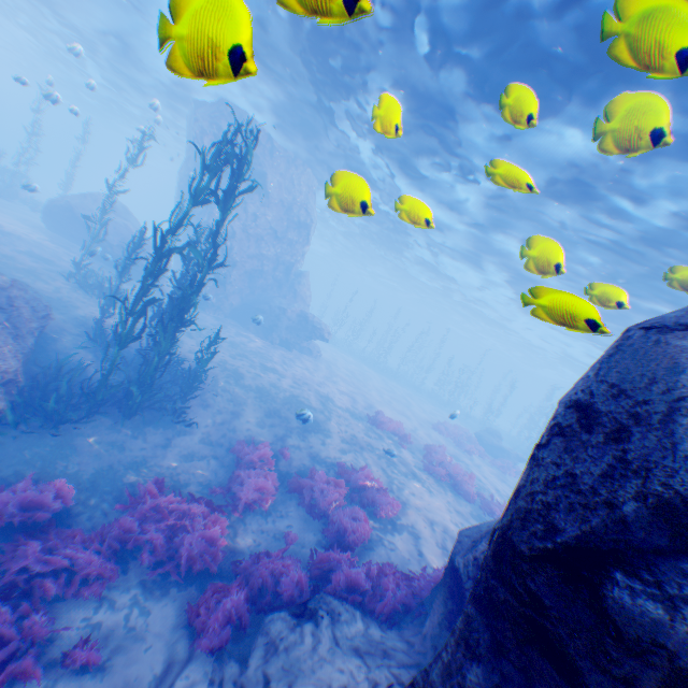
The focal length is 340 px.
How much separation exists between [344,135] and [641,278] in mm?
16642

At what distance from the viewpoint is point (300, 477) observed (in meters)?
10.0

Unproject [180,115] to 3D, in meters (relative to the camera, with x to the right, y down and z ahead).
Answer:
(-14.32, -19.95, 30.05)

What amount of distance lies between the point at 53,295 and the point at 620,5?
16408mm

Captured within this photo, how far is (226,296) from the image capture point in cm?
2398

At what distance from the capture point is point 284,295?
90.3 feet

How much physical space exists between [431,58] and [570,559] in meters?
13.4

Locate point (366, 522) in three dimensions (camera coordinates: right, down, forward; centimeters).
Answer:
(57, 461, 885)

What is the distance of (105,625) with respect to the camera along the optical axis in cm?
548

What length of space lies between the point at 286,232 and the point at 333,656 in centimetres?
2513

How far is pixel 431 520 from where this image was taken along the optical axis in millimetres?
10812

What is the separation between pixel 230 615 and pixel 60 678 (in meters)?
2.24

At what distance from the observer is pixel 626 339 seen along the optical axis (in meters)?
3.10

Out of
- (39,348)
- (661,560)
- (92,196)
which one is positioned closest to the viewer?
(661,560)

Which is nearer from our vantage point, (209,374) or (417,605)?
(417,605)

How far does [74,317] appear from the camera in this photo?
12070 millimetres

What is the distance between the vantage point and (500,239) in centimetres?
2075

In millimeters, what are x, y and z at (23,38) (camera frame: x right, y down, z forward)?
(-29850, -28450, 32000)

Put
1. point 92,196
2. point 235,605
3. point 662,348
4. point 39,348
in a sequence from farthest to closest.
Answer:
point 92,196 > point 39,348 > point 235,605 > point 662,348

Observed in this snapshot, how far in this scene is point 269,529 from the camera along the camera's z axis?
8.55 metres

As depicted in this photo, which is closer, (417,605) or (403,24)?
(417,605)

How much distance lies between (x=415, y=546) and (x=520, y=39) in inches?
524

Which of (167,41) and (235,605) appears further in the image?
(235,605)
